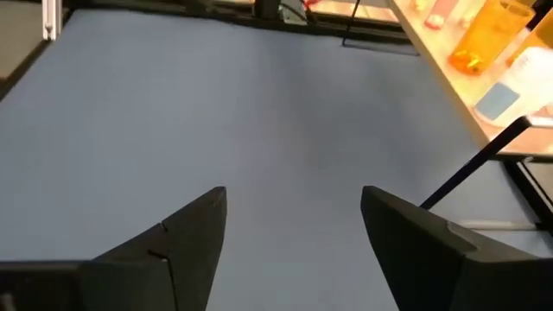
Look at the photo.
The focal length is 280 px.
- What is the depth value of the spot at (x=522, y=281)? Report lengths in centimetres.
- 4.9cm.
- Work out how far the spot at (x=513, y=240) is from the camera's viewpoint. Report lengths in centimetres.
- 34.2cm.
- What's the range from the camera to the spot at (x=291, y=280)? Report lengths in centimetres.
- 27.9cm.
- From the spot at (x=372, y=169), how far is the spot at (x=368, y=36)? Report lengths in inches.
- 13.9in.
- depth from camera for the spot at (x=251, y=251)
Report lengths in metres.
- 0.291m.
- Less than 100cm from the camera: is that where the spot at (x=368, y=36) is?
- Yep.
